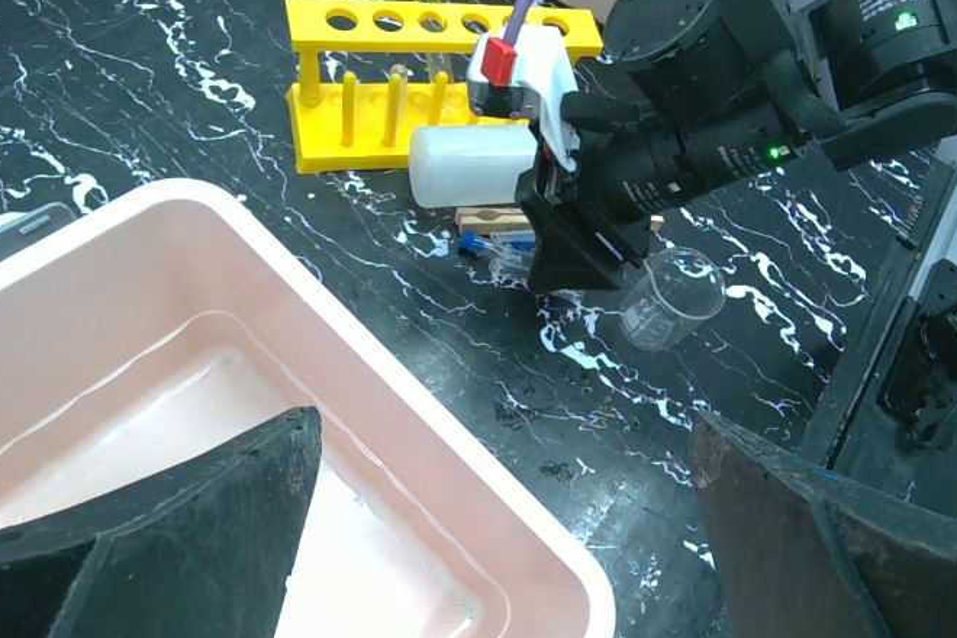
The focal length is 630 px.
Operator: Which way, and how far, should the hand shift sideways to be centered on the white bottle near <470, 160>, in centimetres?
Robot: Left 2.8 centimeters
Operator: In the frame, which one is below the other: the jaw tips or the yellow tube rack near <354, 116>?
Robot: The jaw tips
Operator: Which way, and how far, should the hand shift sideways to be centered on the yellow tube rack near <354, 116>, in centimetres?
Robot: Left 12.1 centimeters
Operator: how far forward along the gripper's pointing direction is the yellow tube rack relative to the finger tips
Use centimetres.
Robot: 36.9 centimeters
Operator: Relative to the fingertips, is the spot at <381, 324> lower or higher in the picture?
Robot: Higher
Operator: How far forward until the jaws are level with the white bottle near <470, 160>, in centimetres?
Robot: 31.0 centimeters
